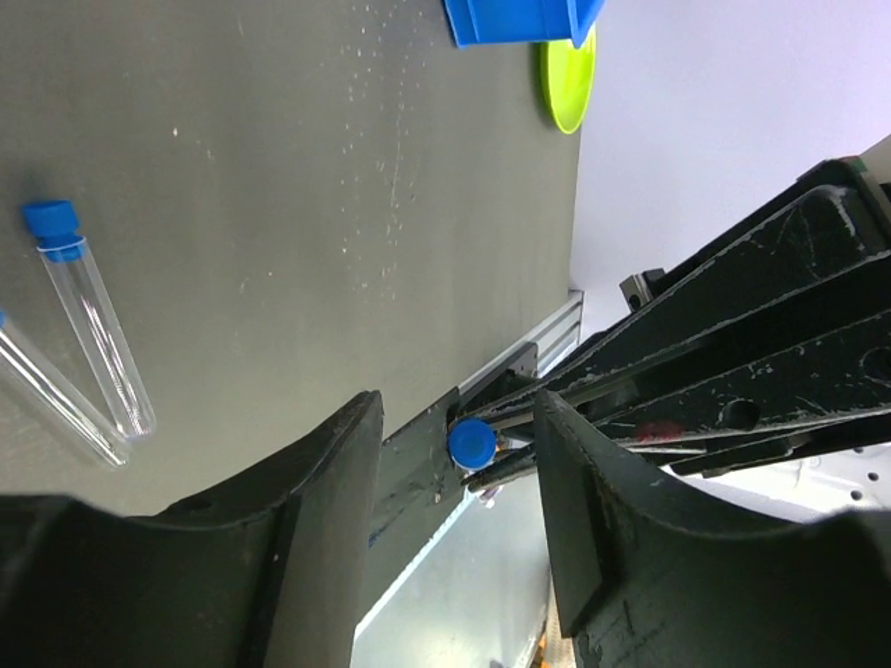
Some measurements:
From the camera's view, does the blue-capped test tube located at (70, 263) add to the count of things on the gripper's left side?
yes
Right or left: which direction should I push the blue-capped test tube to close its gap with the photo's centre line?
right
